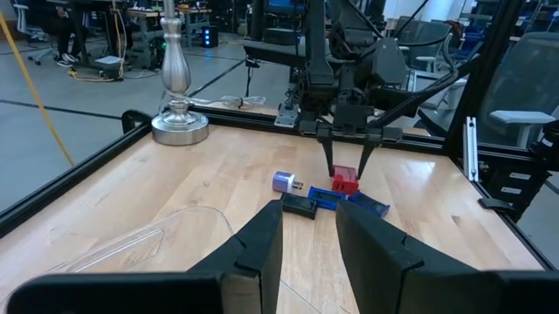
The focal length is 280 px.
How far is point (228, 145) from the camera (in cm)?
64.0
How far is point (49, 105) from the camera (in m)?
2.789
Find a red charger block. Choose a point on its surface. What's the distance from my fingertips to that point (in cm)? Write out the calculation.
Where the fingertips would meet: at (308, 209), depth ~ 11.0 cm
Red charger block: at (344, 179), depth ~ 49.2 cm
Ahead = object depth - fingertip depth = 49.2 - 11.0 = 38.2 cm
Right of the fingertips ~ 9.9 cm
Down from the fingertips ~ 1.4 cm
Distance = sqrt(ahead**2 + right**2 + down**2) = sqrt(38.2**2 + 9.9**2 + 1.4**2) = 39.5 cm
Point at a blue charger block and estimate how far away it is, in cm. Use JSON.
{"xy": [327, 197], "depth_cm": 47.6}
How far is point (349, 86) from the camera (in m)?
0.476
